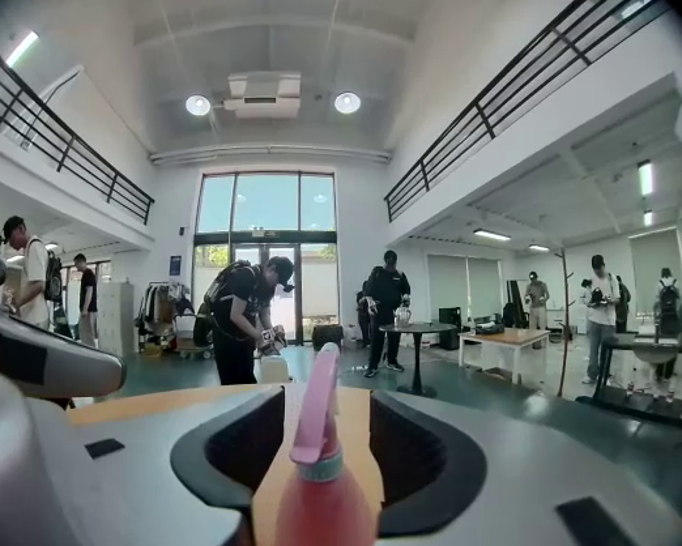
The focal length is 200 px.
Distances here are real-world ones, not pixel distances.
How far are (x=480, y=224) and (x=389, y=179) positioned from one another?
2.23 metres

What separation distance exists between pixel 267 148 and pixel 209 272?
9.885ft

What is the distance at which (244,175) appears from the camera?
14.039 ft

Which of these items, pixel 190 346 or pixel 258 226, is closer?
pixel 190 346

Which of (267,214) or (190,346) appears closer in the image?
(190,346)

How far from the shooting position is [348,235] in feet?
14.08

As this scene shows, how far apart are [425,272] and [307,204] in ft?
10.40

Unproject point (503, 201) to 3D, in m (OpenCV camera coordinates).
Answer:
(2.520, -1.158, 2.565)

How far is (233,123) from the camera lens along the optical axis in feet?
12.04

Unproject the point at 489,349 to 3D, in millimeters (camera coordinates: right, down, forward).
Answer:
(2884, 1398, 3154)

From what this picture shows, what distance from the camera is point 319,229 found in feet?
14.55

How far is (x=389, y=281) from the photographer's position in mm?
2543

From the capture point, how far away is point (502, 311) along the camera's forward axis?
501.4 cm

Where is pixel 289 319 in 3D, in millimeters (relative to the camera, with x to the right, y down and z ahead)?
(-1091, 973, 3997)

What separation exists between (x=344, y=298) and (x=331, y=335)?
80.4 centimetres

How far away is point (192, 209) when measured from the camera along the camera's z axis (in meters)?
3.71

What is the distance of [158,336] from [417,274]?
5.67 m

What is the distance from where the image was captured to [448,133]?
8.251 feet

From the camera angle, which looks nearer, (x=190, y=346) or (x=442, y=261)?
(x=190, y=346)

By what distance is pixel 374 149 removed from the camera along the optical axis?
14.671ft

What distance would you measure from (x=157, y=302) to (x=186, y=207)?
2209mm
